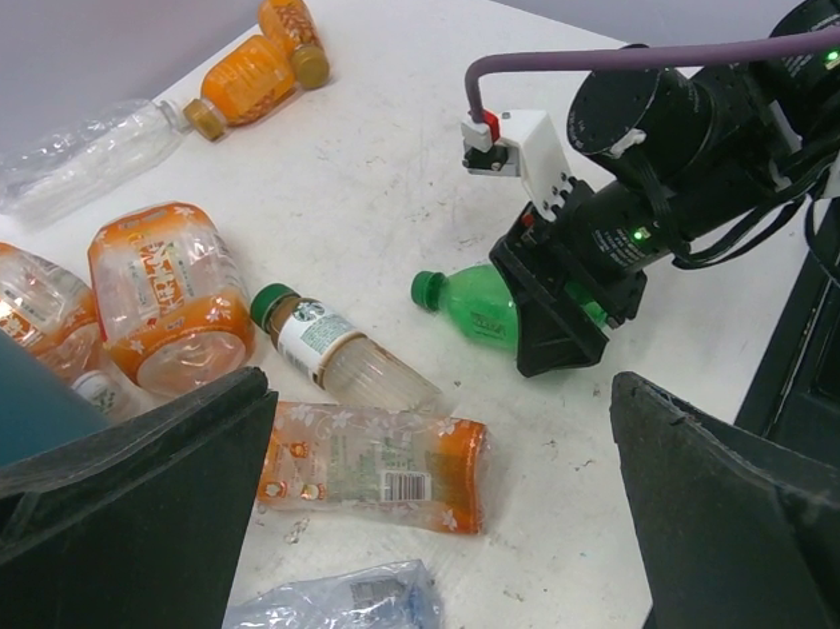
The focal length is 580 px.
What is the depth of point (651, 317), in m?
0.482
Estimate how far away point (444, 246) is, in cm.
53.2
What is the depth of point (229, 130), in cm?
63.2
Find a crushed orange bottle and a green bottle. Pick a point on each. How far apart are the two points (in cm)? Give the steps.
Crushed orange bottle: pixel (250, 80), depth ≈ 60.5 cm
Green bottle: pixel (470, 294), depth ≈ 44.9 cm
Offset in the image plane ≈ 32.5 cm
Depth offset = 60.5 - 44.9 = 15.6 cm
Distance = √(offset in the image plane² + depth offset²) = √(32.5² + 15.6²) = 36.1 cm
